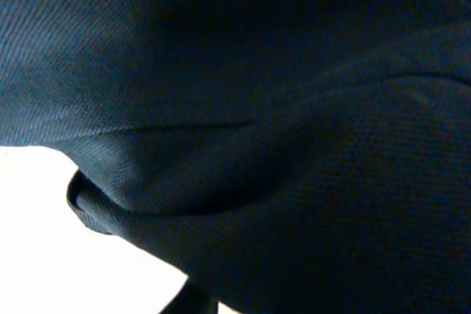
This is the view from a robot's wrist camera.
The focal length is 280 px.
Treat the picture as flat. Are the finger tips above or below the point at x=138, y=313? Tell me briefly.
The finger tips appear above the point at x=138, y=313 in the picture.

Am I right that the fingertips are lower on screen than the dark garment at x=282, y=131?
Yes.

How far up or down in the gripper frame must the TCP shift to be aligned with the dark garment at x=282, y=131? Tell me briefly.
The dark garment at x=282, y=131 is 1.8 in up.

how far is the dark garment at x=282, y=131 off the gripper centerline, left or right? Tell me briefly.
Roughly 0.5 in right.

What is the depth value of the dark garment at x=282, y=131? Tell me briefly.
I'd say 2.9 in.

